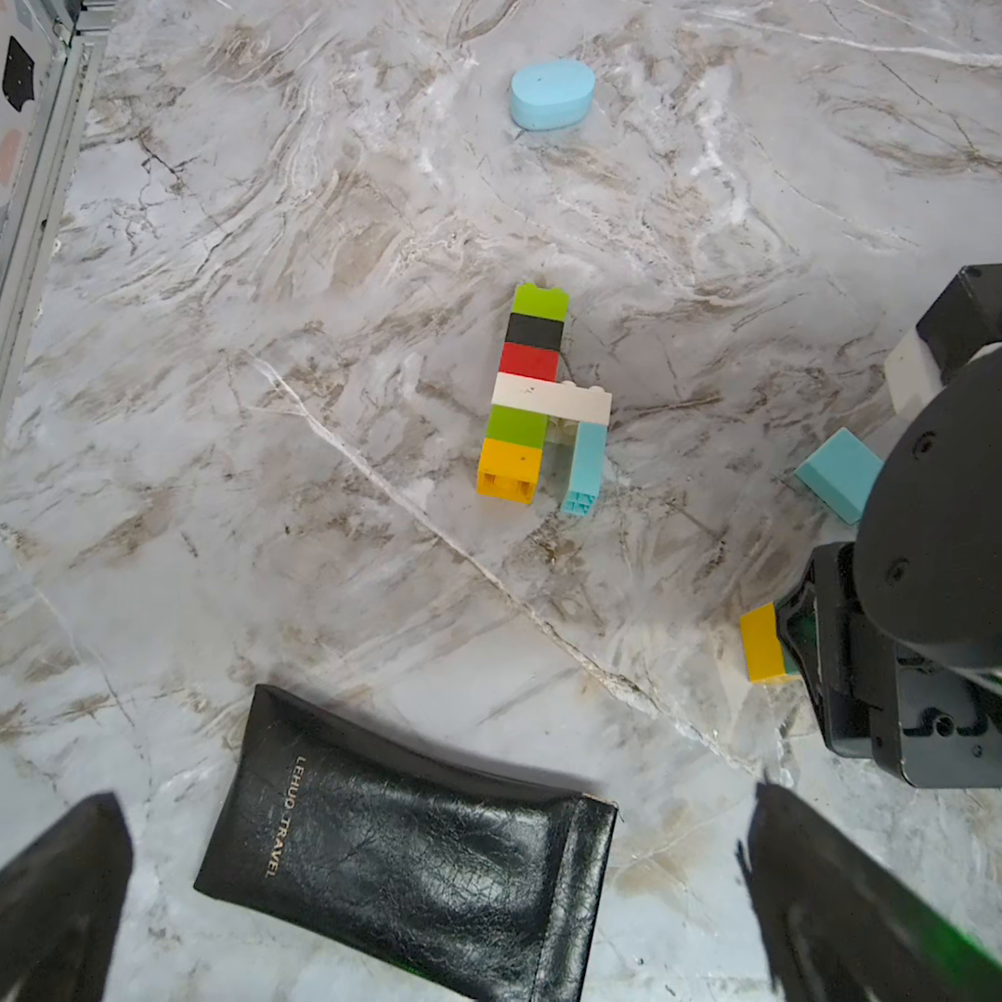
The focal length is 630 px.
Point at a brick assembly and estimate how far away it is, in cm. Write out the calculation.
Location: (528, 398)
Edge pixels: (494, 387), (610, 410)
Apparent span = √((610 − 494)² + (410 − 387)²) = 118 px
Physical span ≈ 6.4 cm
Distance = focal length × physical span / apparent span = 630 × 6.4 / 118 = 34.2 cm
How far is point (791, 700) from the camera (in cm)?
31.7
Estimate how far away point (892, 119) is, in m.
0.45
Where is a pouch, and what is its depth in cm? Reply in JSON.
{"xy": [405, 853], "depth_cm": 28.0}
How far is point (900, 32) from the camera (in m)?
0.49
